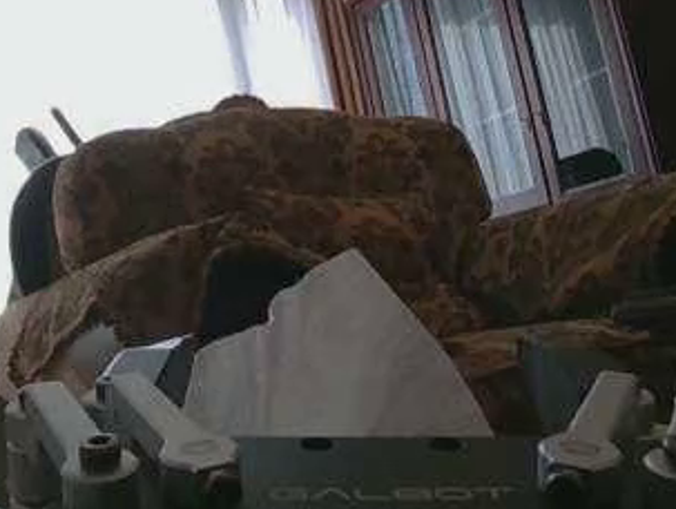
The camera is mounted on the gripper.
farther-by point (654,43) vs point (92,300) (m): 1.88
depth to point (578,277) (m): 1.56
point (387,253) camera range (m): 1.69
shallower of point (500,18) and point (520,284): point (520,284)
point (168,206) camera depth (m): 1.63
range point (387,253) to point (520,284) (m): 0.29
